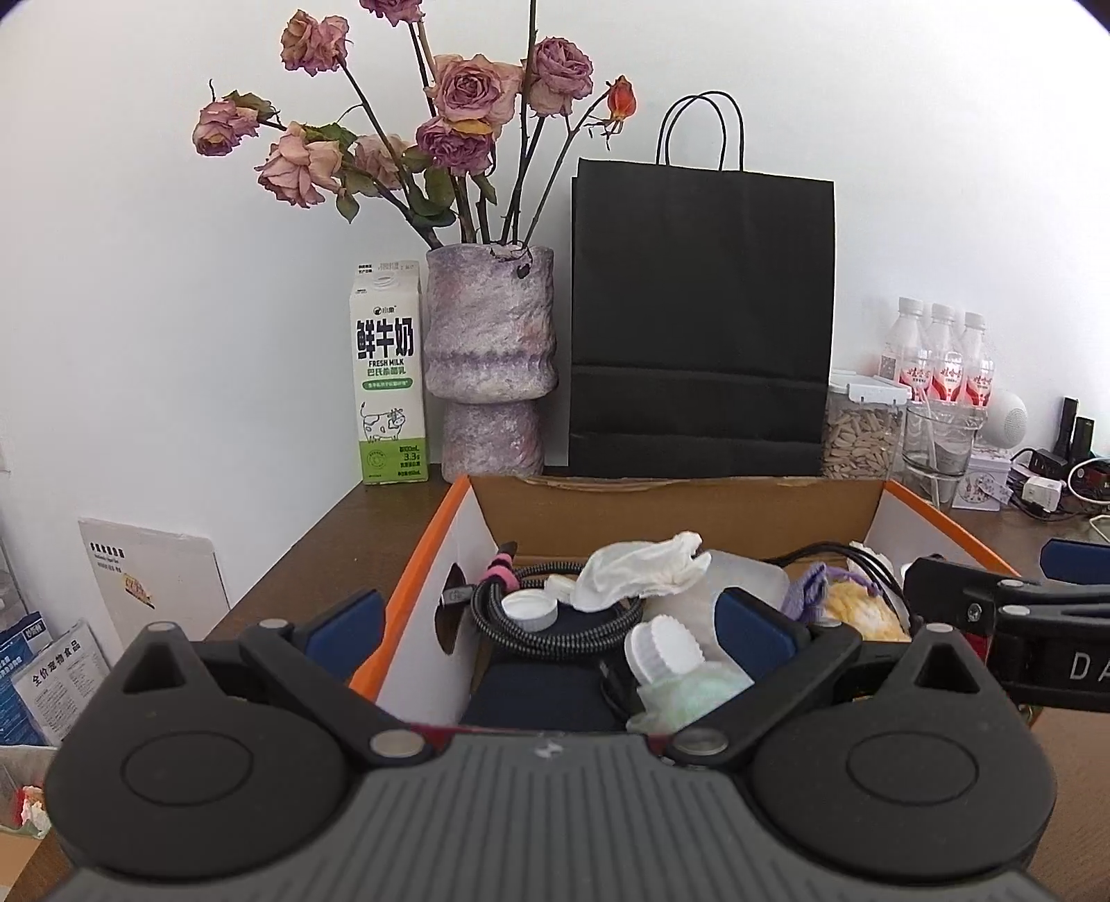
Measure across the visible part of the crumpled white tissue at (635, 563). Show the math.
Physical size ~ 2.8 cm
Edge pixels: (631, 542), (644, 597)
Apparent size = sqrt((644 - 631)**2 + (597 - 542)**2) = 57 px
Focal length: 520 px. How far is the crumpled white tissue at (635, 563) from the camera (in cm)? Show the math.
Distance = focal length * physical size / apparent size = 520 * 2.8 / 57 = 25.5 cm
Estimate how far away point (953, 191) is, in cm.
46.0
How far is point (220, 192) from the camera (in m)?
0.534
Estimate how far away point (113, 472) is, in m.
0.688
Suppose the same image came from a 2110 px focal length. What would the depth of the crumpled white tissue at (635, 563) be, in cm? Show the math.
Distance = focal length * physical size / apparent size = 2110 * 2.8 / 57 = 103.6 cm
